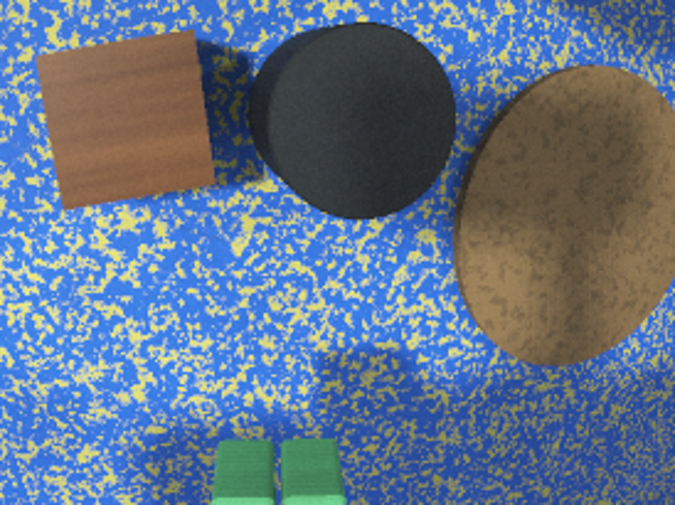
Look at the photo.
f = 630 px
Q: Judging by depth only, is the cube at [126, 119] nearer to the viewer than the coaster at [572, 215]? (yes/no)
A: Yes.
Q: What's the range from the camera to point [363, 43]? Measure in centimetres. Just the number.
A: 11.9
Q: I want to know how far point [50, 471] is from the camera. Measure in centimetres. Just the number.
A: 15.6
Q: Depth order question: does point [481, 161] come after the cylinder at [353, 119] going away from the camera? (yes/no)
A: Yes.
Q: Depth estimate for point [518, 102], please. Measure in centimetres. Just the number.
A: 15.7
